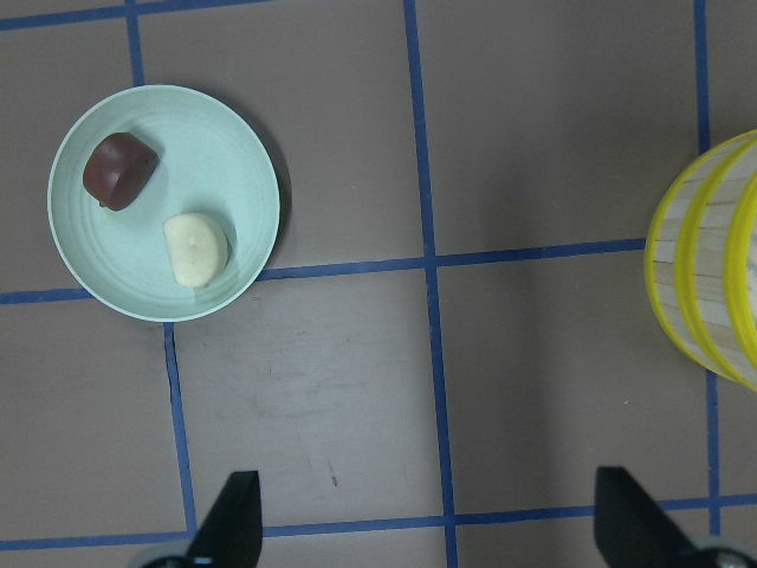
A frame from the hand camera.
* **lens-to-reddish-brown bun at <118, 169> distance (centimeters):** 44.7
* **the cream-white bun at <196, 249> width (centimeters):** 4.7
